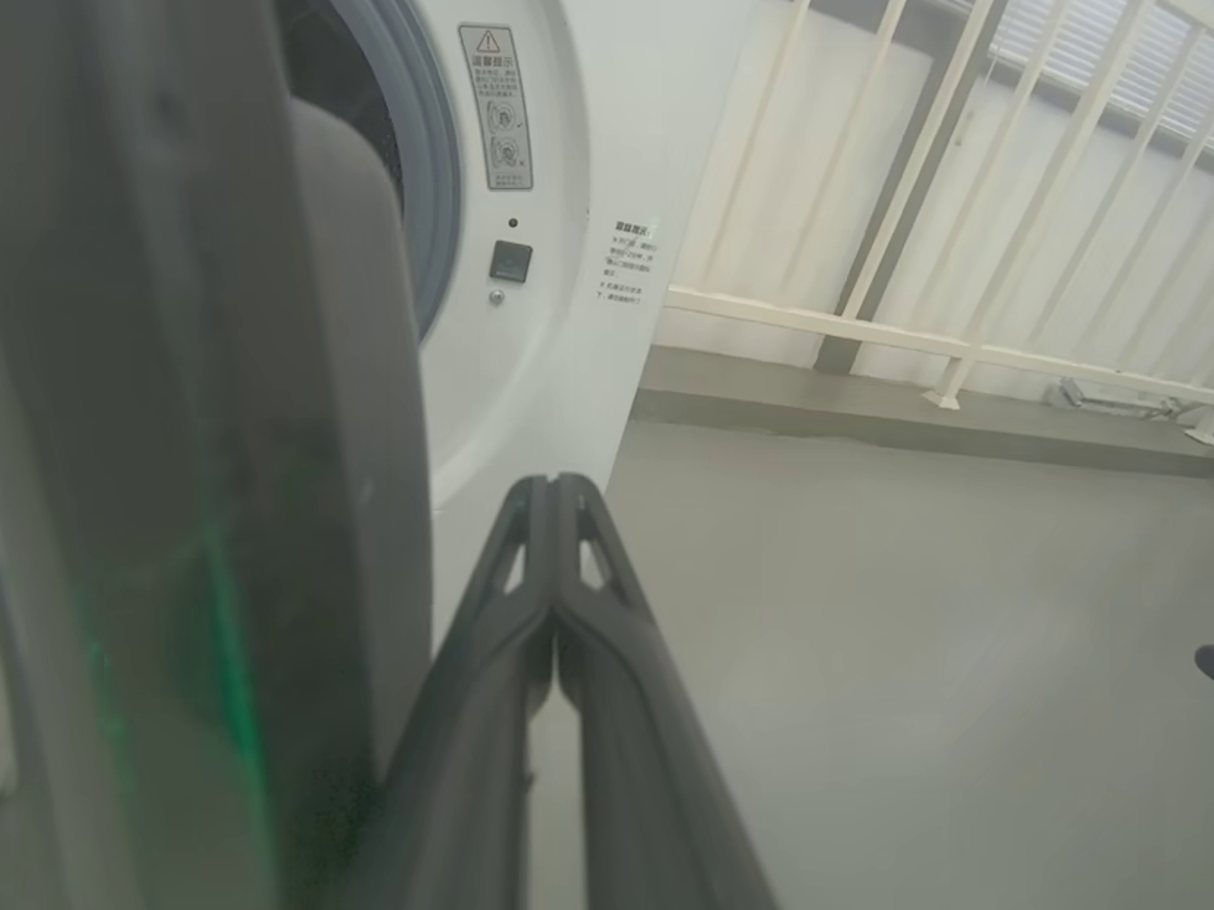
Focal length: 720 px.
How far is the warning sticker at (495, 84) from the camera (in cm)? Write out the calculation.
True size ≈ 8.1 cm
Edges: (484, 25), (515, 188)
Apparent size = √((515 - 484)² + (188 - 25)²) = 166 px
Depth = focal length × true size / apparent size = 720 × 8.1 / 166 = 35.1 cm
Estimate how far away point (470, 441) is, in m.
0.45
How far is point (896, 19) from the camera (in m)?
1.25
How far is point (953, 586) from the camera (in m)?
1.16
